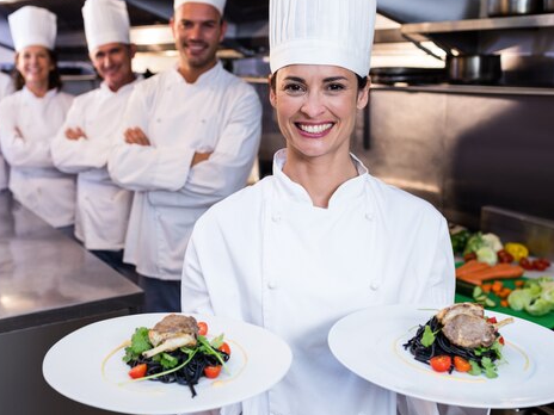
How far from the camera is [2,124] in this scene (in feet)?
13.6

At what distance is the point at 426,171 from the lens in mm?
3279

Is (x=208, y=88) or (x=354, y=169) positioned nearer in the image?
(x=354, y=169)

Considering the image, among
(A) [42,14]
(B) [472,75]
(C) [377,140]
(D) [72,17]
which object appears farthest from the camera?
(D) [72,17]

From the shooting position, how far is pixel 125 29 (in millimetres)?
3691

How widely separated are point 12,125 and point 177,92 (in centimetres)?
162

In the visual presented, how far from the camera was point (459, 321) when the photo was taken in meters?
1.22

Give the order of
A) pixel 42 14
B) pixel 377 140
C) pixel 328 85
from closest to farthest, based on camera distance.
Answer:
1. pixel 328 85
2. pixel 377 140
3. pixel 42 14

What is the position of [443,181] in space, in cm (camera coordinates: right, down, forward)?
(78, -12, 321)

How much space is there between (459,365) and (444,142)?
2126mm

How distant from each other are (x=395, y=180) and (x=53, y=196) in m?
2.03

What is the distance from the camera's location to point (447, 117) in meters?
3.13

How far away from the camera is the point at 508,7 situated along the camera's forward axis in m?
2.34

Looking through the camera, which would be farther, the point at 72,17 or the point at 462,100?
the point at 72,17

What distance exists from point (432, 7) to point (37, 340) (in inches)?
79.8

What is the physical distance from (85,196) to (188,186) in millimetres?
1058

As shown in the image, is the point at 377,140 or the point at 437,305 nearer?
the point at 437,305

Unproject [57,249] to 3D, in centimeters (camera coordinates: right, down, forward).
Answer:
(-79, 15, 246)

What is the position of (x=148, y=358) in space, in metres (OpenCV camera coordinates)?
(-0.22, 0.26, 1.16)

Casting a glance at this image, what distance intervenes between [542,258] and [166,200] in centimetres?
157

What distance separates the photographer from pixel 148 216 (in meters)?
3.03

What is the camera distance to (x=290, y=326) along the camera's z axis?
1392mm

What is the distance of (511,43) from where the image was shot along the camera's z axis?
9.15ft
